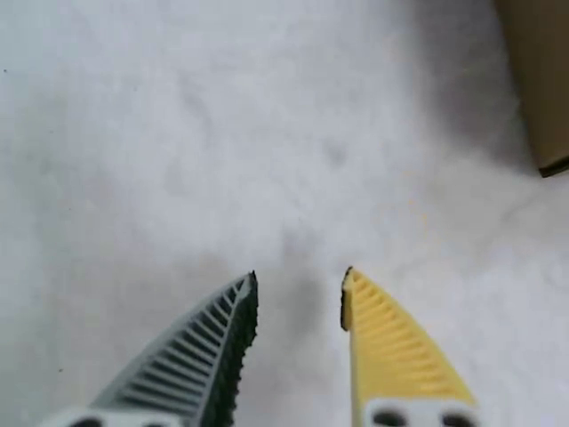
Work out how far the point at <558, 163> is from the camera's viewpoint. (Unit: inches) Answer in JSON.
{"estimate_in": 6}
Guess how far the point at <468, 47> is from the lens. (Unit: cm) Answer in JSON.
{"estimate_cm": 18}
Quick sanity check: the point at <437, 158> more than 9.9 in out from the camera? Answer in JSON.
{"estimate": false}
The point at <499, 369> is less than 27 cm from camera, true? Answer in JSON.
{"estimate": true}
